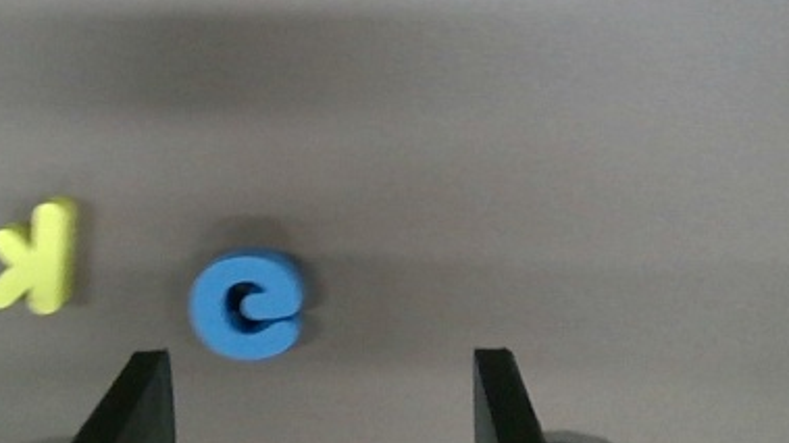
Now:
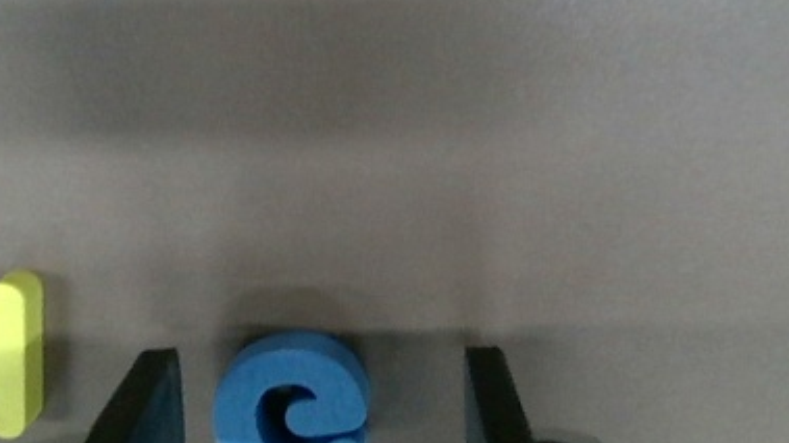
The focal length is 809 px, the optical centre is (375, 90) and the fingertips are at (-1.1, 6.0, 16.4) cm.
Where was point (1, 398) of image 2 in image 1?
[43, 286]
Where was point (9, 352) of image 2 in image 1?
[51, 252]
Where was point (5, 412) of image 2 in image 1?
[45, 296]
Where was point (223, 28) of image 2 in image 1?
[223, 34]
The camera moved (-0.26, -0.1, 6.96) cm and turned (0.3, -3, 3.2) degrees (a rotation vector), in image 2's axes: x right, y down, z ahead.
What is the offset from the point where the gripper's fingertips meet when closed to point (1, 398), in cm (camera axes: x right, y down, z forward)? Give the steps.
In image 1: (43, 286)
Lens distortion: small
Corrected for the turn = (43, 286) rotated by (-0.3, 3, -3.2) degrees = (102, 303)
Shift in x = 102 - 1 = 101 px
Pixels from centre = 102 - 375 = -273 px
Depth = (focal length * move right - pixels from centre * move ahead) / shift = (809 * (-0.26) - (-273) * 6.96) / 101 = (-210.34 - (-1900.08)) / 101 = 1689.74 / 101 = 16.7 cm
Right of the camera = (x - centre x) * depth / focal length = (1 - 375) * 16.7 / 809 = -7.7 cm
Down from the camera = (y - centre y) * depth / focal length = (398 - 90) * 16.7 / 809 = 6.4 cm
From the fingertips = (right, down, depth) - fingertips = (-7.7, 6.4, 16.7) - (-1.1, 6.0, 16.4) = (-6.6, 0.4, 0.3) cm
Between the fingers? no
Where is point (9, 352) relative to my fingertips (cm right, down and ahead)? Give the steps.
In image 1: (51, 252)
Lens distortion: small
Corrected for the turn = (51, 252) rotated by (-0.3, 3, -3.2) degrees = (108, 270)
Shift in x = 108 - 9 = 99 px
Pixels from centre = 108 - 375 = -267 px
Depth = (focal length * move right - pixels from centre * move ahead) / shift = (809 * (-0.26) - (-267) * 6.96) / 99 = (-210.34 - (-1858.32)) / 99 = 1647.98 / 99 = 16.6 cm
Right of the camera = (x - centre x) * depth / focal length = (9 - 375) * 16.6 / 809 = -7.5 cm
Down from the camera = (y - centre y) * depth / focal length = (352 - 90) * 16.6 / 809 = 5.4 cm
From the fingertips = (right, down, depth) - fingertips = (-7.5, 5.4, 16.6) - (-1.1, 6.0, 16.4) = (-6.4, -0.6, 0.2) cm
Between the fingers? no
